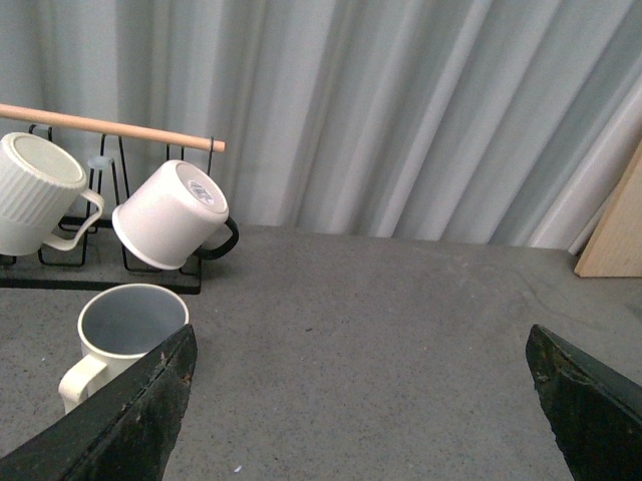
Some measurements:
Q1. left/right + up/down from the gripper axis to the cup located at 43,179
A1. Left: 26.0 cm, then down: 5.8 cm.

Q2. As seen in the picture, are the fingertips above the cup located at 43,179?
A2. No.

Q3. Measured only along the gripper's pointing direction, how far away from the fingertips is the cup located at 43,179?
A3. ~26.3 cm.

